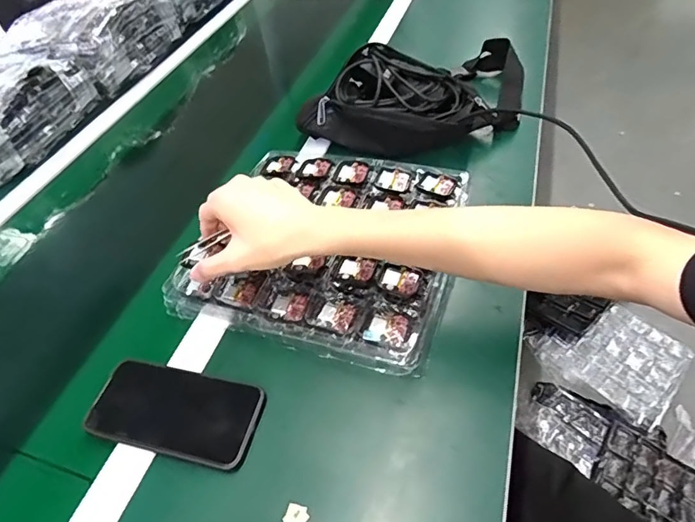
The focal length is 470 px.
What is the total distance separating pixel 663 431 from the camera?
1.062 metres

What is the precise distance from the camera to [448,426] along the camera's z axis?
0.420 m

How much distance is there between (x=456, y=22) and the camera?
127.5 centimetres

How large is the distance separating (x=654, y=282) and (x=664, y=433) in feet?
3.018

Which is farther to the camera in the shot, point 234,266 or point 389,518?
point 234,266

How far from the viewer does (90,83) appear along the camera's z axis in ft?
2.895

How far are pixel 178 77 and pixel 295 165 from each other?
2.107ft

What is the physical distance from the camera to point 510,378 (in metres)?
0.449

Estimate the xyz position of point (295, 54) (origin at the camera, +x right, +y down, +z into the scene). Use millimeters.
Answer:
(-166, -655, 1473)

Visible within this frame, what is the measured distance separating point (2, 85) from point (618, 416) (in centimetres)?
136.9

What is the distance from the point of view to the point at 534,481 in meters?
0.601

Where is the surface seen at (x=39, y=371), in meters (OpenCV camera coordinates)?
(-1.463, 0.522, 2.217)

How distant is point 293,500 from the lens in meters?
0.394

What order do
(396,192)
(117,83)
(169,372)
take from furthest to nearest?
(117,83)
(396,192)
(169,372)

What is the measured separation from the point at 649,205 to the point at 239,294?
4.931 feet

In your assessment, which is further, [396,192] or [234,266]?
[396,192]

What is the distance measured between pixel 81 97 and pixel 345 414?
0.803 metres

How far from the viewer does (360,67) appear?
68.0cm

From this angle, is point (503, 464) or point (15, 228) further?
point (15, 228)

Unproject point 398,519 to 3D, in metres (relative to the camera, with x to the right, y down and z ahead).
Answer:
(0.040, 0.201, 0.375)

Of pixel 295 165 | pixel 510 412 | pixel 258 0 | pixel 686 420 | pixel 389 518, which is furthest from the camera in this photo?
pixel 258 0

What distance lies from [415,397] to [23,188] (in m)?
0.760

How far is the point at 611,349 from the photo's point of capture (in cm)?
113.9
